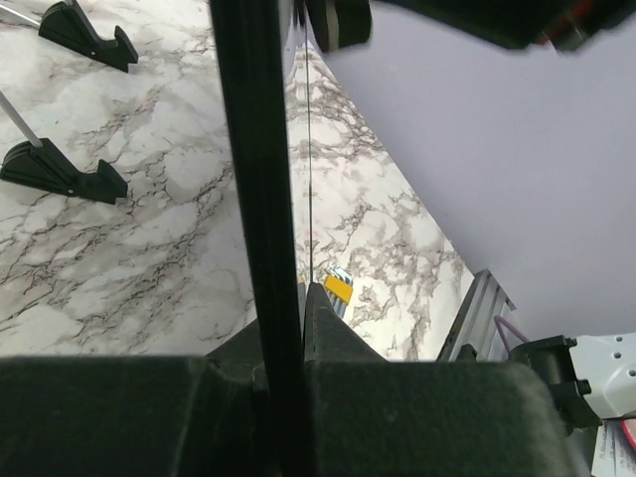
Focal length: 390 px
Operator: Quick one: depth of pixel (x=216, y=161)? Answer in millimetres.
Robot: Approximately 390 mm.
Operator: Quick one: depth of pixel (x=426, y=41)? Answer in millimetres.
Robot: Approximately 602 mm.
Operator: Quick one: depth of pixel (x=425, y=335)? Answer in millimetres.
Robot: Approximately 496 mm.
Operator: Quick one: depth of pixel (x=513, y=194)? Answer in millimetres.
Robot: Approximately 621 mm.
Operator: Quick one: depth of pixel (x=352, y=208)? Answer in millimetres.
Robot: Approximately 517 mm.
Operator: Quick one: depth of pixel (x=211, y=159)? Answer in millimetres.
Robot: Approximately 387 mm.
